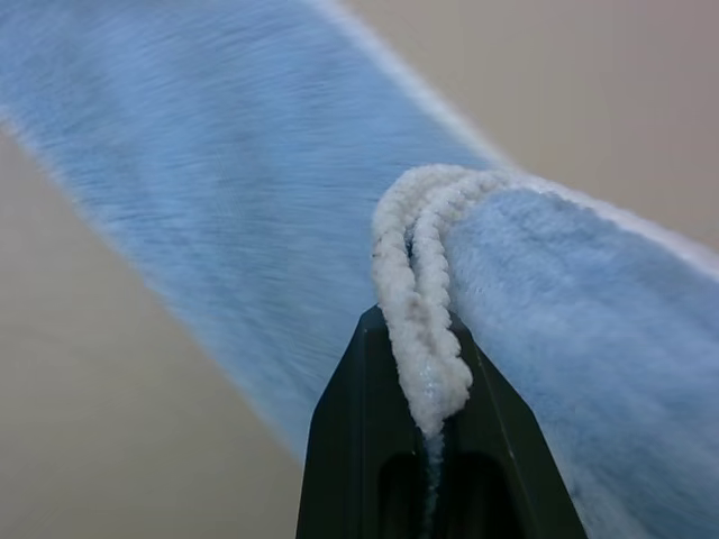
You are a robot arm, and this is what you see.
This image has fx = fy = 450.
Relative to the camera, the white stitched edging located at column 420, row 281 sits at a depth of 8.0 cm.
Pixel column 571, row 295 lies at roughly 9.6 cm from the camera.
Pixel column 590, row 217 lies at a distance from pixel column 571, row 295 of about 2.0 cm.
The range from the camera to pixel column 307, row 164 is 12.4 cm.
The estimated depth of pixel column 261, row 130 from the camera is 12.6 cm.
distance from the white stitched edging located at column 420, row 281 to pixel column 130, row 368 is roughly 7.5 cm
